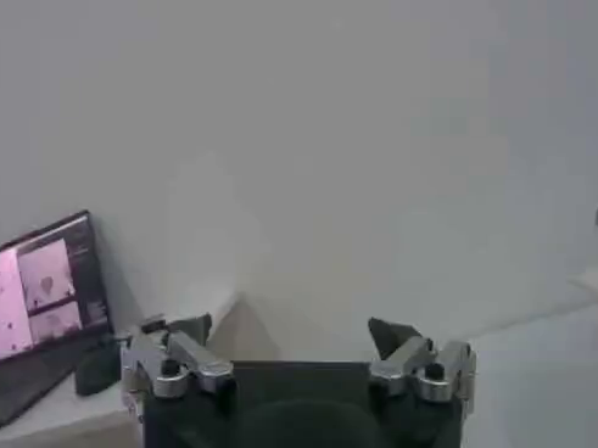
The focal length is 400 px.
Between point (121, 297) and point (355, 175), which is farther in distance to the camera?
point (121, 297)

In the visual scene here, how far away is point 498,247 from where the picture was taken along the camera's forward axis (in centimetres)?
67.9

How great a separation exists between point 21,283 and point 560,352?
0.982 m

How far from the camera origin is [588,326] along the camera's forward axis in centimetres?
61.7

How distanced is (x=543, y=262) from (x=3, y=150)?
3.456ft

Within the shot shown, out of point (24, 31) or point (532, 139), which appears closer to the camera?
point (532, 139)

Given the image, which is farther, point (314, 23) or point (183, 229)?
point (183, 229)

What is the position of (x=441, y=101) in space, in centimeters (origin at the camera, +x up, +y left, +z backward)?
(19.4, -22.5, -65.3)

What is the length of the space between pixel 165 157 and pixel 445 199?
50.7 cm

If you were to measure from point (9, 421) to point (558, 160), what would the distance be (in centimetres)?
86.8

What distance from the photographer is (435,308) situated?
2.342ft

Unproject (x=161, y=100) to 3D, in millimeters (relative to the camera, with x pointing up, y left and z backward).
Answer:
(231, 257, -732)

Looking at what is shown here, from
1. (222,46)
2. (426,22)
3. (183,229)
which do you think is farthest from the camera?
(183,229)

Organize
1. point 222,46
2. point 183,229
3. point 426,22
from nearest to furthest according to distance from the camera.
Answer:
point 426,22 → point 222,46 → point 183,229

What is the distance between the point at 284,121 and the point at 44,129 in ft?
1.642

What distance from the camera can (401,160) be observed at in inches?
26.75

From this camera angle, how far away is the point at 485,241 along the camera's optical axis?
0.681 metres

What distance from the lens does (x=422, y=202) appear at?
686 mm

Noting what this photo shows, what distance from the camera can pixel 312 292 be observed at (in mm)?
745

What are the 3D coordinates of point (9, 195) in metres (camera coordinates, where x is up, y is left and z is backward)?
(0.062, 0.627, -0.821)

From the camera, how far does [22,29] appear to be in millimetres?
756

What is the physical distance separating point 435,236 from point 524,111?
232 mm

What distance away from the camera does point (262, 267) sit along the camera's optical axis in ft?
2.470
